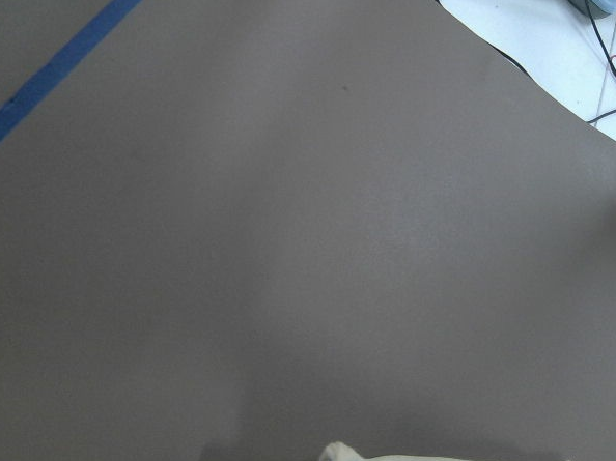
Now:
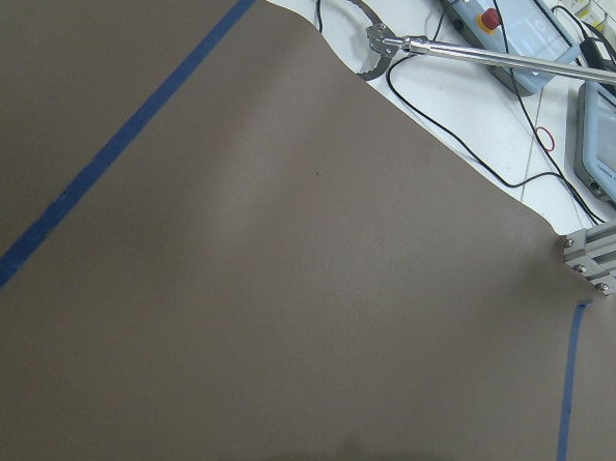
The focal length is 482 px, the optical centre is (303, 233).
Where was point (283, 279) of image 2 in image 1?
[298, 217]
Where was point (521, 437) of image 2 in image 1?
[599, 420]
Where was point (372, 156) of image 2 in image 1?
[416, 70]
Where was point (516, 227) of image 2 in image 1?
[596, 162]
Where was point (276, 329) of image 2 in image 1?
[288, 281]
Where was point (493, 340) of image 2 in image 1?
[566, 299]
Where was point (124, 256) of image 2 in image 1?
[89, 183]
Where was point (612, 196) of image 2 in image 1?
out of view
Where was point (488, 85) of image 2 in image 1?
[555, 5]
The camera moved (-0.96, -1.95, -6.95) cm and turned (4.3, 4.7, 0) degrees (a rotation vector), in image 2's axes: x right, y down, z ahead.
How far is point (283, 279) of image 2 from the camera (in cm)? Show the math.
Match in image 1: (298, 217)
Lens distortion: small
Corrected for the turn = (298, 217) rotated by (-4.3, -4.7, 0) degrees = (258, 253)
Disparity in y = 253 - 279 = -26 px
Pixels from centre = 253 - 233 = 20 px
Depth = (focal length × move down - pixels from centre × move ahead) / disparity = (482 × (-1.95) - 20 × (-6.95)) / (-26) = (-939.9 - (-139)) / (-26) = -800.9 / (-26) = 30.8 cm
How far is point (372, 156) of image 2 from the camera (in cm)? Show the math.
Match in image 1: (416, 70)
Lens distortion: small
Corrected for the turn = (416, 70) rotated by (-4.3, -4.7, 0) degrees = (373, 112)
Disparity in y = 112 - 156 = -44 px
Pixels from centre = 112 - 233 = -121 px
Depth = (focal length × move down - pixels from centre × move ahead) / disparity = (482 × (-1.95) - (-121) × (-6.95)) / (-44) = (-939.9 - 840.95) / (-44) = -1780.85 / (-44) = 40.5 cm
